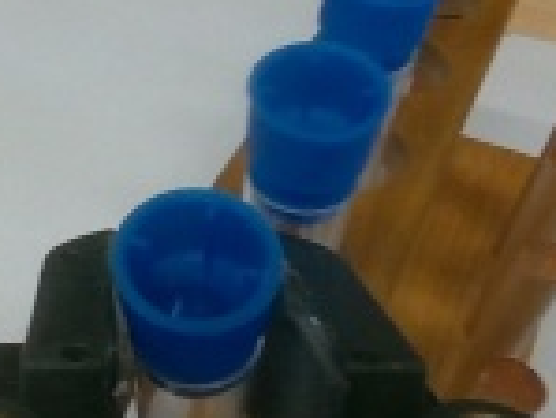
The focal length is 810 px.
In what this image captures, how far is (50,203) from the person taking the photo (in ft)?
0.83

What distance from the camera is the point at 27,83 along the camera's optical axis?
296 mm

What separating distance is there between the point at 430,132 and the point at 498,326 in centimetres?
4.1

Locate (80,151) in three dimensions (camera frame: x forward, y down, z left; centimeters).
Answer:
(27.3, -2.0, 6.8)

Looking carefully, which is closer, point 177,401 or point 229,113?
point 177,401

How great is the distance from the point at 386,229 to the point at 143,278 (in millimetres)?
62

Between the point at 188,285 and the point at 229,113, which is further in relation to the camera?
the point at 229,113

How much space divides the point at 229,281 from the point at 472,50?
0.11 meters

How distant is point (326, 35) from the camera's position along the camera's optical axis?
0.12m

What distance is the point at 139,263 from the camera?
3.19 inches

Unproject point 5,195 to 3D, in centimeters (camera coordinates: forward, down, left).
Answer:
(25.4, -0.5, 8.8)

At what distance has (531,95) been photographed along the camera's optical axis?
0.32 metres

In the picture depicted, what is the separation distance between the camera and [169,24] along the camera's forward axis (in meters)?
0.33

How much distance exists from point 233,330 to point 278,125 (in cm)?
2.8

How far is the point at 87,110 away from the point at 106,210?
2.04 inches

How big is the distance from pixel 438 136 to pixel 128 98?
16.1cm

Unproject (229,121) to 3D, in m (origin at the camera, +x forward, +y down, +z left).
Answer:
(0.291, -0.031, 0.018)

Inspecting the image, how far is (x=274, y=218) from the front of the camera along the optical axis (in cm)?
9.2

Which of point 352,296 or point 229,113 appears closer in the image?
point 352,296

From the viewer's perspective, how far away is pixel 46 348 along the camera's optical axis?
7.2 centimetres

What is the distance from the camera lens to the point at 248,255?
0.08 metres
